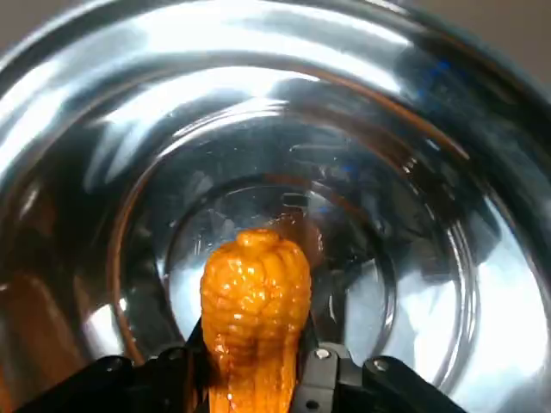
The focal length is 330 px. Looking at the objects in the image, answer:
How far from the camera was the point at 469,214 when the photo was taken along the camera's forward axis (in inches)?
6.46

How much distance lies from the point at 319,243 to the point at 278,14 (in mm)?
110

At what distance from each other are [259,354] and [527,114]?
143 millimetres

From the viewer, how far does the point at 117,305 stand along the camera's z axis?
0.639ft

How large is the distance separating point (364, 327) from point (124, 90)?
0.171m

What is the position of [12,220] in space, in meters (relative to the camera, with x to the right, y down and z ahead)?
(-0.130, 0.006, 0.163)

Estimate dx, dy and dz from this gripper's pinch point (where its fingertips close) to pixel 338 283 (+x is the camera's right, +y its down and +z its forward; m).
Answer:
(0.041, -0.015, 0.020)

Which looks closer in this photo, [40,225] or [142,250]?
[40,225]

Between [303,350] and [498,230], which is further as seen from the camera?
[498,230]

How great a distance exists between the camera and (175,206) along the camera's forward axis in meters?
0.188

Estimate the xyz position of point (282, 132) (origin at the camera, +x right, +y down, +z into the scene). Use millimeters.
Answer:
(3, -38, 170)

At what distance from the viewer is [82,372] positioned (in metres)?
0.099

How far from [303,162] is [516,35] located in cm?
13.6

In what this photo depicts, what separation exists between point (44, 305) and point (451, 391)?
21.5 cm

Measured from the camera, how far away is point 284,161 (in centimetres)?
17.4

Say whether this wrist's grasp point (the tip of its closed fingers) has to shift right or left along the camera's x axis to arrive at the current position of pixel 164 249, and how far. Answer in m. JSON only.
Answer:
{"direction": "left", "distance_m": 0.057}

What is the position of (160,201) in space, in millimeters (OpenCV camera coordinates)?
(-65, -4, 188)

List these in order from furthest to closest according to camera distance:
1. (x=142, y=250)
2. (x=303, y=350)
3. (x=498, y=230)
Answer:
(x=142, y=250)
(x=498, y=230)
(x=303, y=350)

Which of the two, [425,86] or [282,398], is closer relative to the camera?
[282,398]

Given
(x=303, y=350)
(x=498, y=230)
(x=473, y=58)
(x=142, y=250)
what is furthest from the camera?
(x=142, y=250)

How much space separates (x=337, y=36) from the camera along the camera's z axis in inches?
5.91

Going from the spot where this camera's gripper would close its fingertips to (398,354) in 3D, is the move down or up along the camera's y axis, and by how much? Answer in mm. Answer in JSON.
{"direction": "down", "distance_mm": 22}

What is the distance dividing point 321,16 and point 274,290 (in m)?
0.119

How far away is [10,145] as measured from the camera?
0.502 ft

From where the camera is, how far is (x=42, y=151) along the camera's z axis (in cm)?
15.9

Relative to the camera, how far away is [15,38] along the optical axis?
0.238 meters

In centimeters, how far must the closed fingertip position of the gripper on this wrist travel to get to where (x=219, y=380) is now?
4.1
